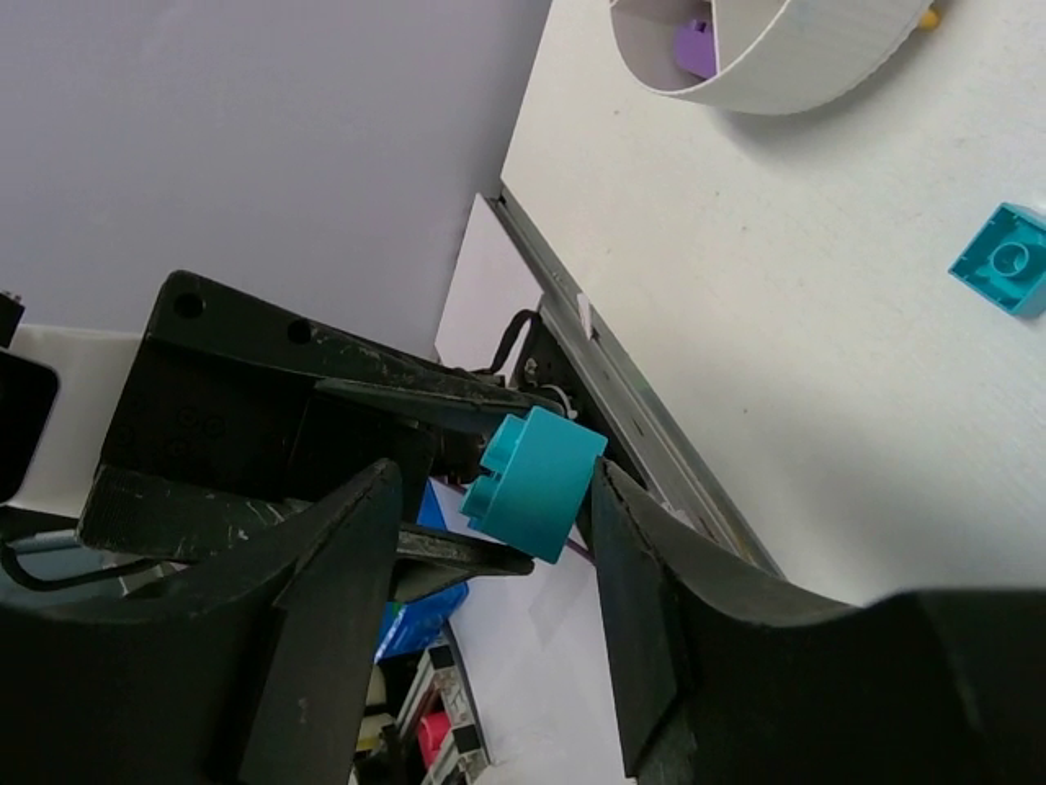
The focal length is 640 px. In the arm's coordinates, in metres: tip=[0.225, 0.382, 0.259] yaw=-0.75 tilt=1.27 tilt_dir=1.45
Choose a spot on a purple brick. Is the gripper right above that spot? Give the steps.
Purple brick: pixel (695, 40)
Where the gripper would land: (504, 472)
Offset right in the image ~ -0.120 m (measured in the arm's xy plane; from this camera angle, the point appears right of the landing spot)
Offset up in the image ~ 0.207 m
Image right, in the arm's axes = (cos(yaw), sin(yaw)) = (cos(-0.75), sin(-0.75)) = (0.732, -0.682)
Image up, in the arm's axes = (-sin(yaw), cos(yaw)) = (0.682, 0.732)
Move = offset right * image right + offset up * image up = -0.120 * (0.732, -0.682) + 0.207 * (0.682, 0.732) = (0.053, 0.233) m
Goal = tip + move = (0.225, 0.382) + (0.053, 0.233) = (0.278, 0.615) m
Length of the move = sqrt(0.053**2 + 0.233**2) = 0.239 m
Lined up (within 0.02 m)? 0.239 >= 0.02, so no
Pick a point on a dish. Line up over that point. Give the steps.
Dish: pixel (768, 84)
Where the gripper would land: (504, 472)
Offset right in the image ~ -0.067 m (measured in the arm's xy plane; from this camera angle, the point appears right of the landing spot)
Offset up in the image ~ 0.159 m
Image right, in the arm's axes = (cos(yaw), sin(yaw)) = (cos(-0.75), sin(-0.75)) = (0.732, -0.682)
Image up, in the arm's axes = (-sin(yaw), cos(yaw)) = (0.682, 0.732)
Move = offset right * image right + offset up * image up = -0.067 * (0.732, -0.682) + 0.159 * (0.682, 0.732) = (0.059, 0.162) m
Goal = tip + move = (0.225, 0.382) + (0.059, 0.162) = (0.284, 0.544) m
Length of the move = sqrt(0.059**2 + 0.162**2) = 0.172 m
Lined up to begin with (within 0.02 m)? 0.172 >= 0.02, so no
